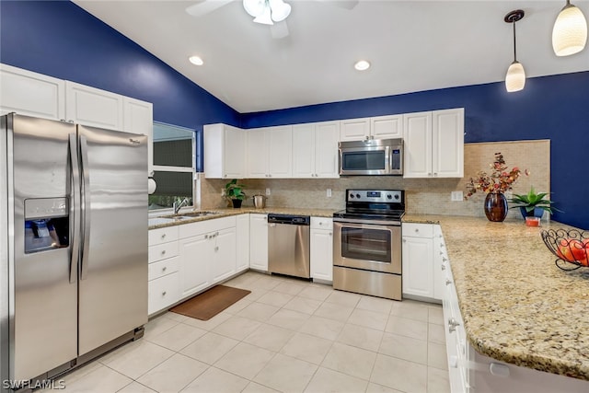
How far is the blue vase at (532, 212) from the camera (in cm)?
260.4
